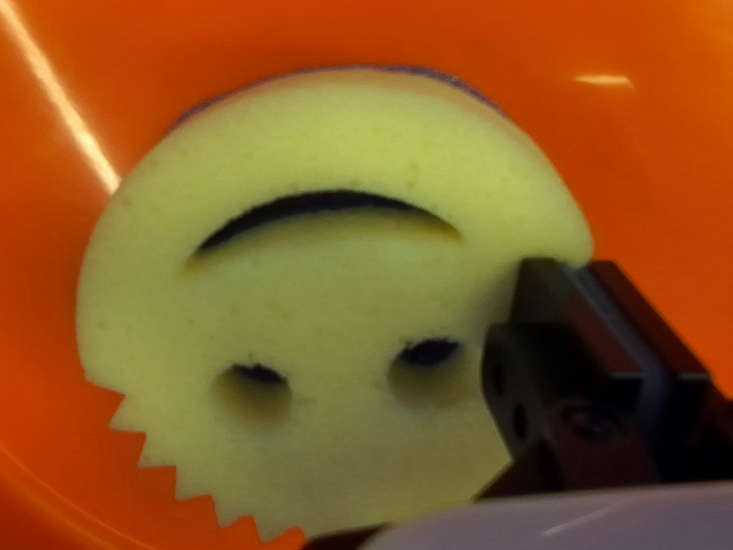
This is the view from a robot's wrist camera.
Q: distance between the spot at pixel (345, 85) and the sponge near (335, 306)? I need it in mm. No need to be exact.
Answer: 41 millimeters.
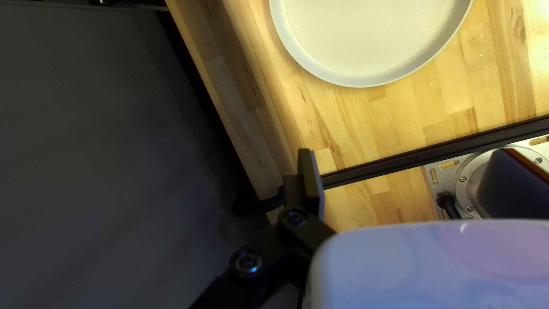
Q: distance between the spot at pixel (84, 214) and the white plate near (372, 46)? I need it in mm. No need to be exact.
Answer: 419 millimeters.
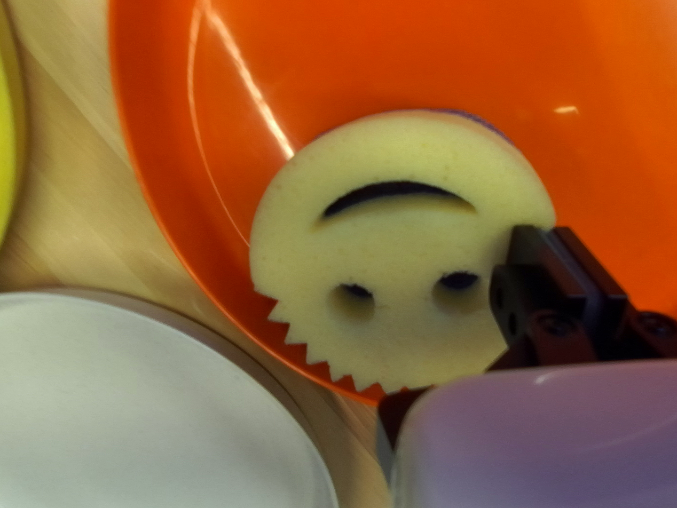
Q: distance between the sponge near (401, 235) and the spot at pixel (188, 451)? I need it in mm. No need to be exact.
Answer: 198 millimeters.
